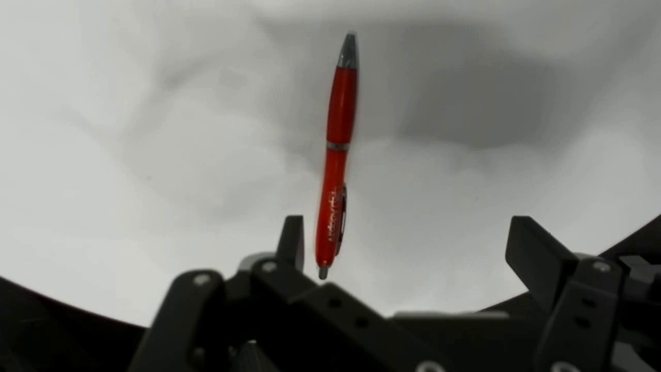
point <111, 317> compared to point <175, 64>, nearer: point <175, 64>
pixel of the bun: not in frame
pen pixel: <338, 128>
